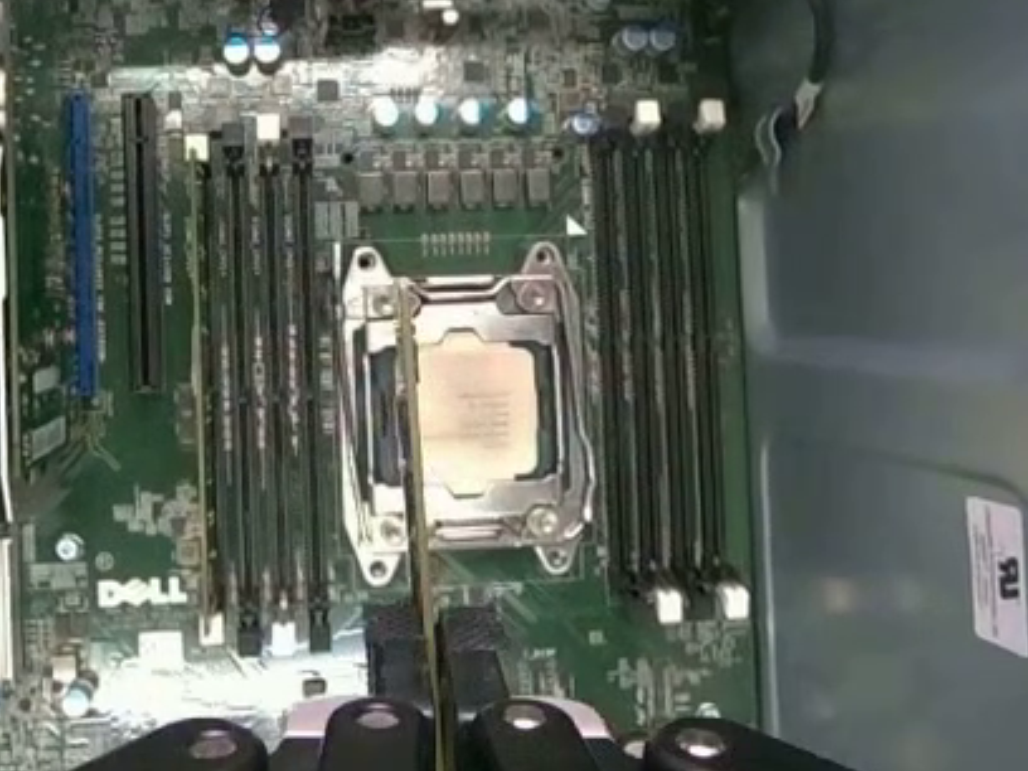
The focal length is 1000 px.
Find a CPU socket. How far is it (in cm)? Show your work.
Location: (505, 437)
Endpoints: (457, 275), (471, 547)
Apparent size = sqrt((471 - 457)^2 + (547 - 275)^2) = 272 px
True size ≈ 8.3 cm
Depth = focal length * true size / apparent size = 1000 * 8.3 / 272 = 30.5 cm
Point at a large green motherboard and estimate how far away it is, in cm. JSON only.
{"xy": [207, 228], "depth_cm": 30.3}
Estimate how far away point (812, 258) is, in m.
0.28
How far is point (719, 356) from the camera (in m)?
0.32
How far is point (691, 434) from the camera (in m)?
0.31
